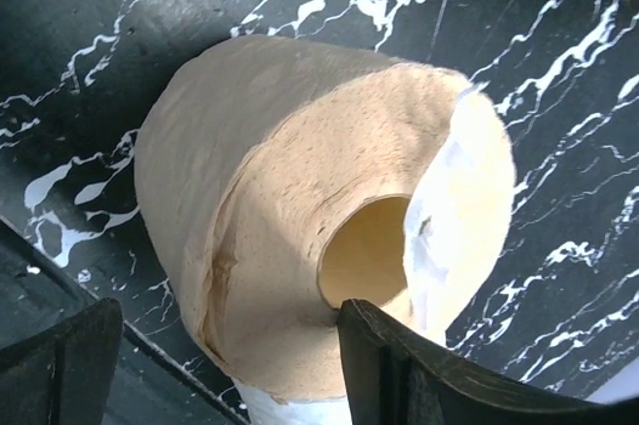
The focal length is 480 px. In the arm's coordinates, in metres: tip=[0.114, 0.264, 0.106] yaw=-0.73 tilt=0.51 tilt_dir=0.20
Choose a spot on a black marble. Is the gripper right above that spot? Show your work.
Black marble: pixel (21, 67)
Spot straight below the gripper: (230, 307)
Gap right in the image ≈ -0.053 m
Gap up in the image ≈ 0.062 m
Image right, in the arm's axes = (cos(yaw), sin(yaw)) = (cos(-0.73), sin(-0.73)) = (0.745, -0.667)
Image up, in the arm's axes = (-sin(yaw), cos(yaw)) = (0.667, 0.745)
Move = gap right × image right + gap up × image up = -0.053 × (0.745, -0.667) + 0.062 × (0.667, 0.745) = (0.002, 0.082) m
Target = tip + move = (0.114, 0.264) + (0.002, 0.082) = (0.116, 0.346) m
Length of the move = √(0.002² + 0.082²) = 0.082 m
Lined up (within 0.02 m)? 0.082 ≥ 0.02, so no
